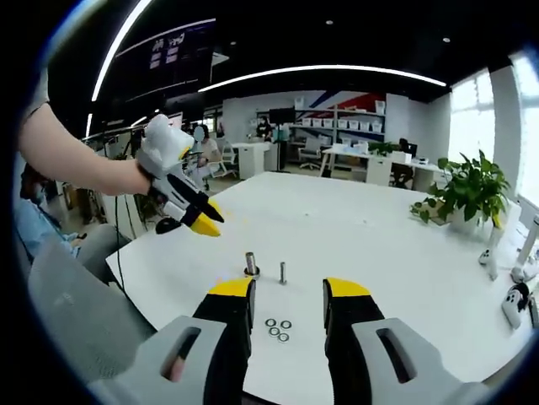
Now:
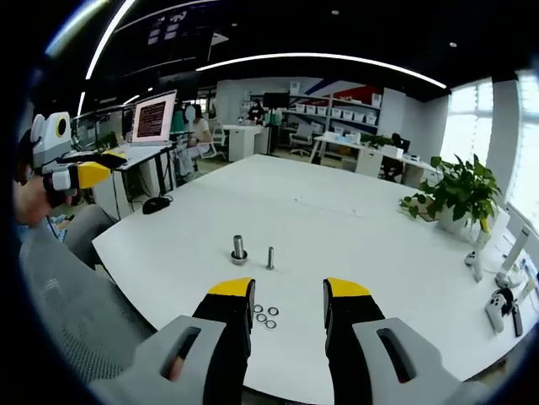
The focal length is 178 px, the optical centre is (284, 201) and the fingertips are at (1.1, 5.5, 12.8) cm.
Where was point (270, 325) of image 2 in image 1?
[283, 338]
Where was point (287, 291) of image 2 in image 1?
[299, 304]
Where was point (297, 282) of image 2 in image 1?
[309, 295]
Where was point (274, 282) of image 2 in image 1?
[287, 296]
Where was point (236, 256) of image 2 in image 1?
[249, 272]
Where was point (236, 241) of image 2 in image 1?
[248, 258]
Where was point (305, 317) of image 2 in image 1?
[314, 328]
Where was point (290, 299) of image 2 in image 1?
[302, 313]
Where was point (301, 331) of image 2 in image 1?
[313, 342]
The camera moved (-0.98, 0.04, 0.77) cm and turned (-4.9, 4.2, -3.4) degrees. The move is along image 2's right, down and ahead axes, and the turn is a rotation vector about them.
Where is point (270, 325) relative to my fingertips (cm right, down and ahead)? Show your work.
In image 1: (283, 338)
Lens distortion: too large to triangulate
Estimated depth: about 24.2 cm
Right of the camera: about -2.4 cm
Down from the camera: about 20.6 cm
From the fingertips = (right, down, depth) - fingertips = (-2.4, 20.6, 24.2) - (1.1, 5.5, 12.8) = (-3.5, 15.1, 11.4) cm
Is that point where the fingertips would close? no
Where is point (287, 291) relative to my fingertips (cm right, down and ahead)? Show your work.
In image 1: (299, 304)
Lens distortion: too large to triangulate
Estimated depth: about 31.2 cm
Right of the camera: about 0.5 cm
Down from the camera: about 17.4 cm
From the fingertips = (right, down, depth) - fingertips = (0.5, 17.4, 31.2) - (1.1, 5.5, 12.8) = (-0.6, 11.9, 18.4) cm
Is that point where the fingertips would close? no
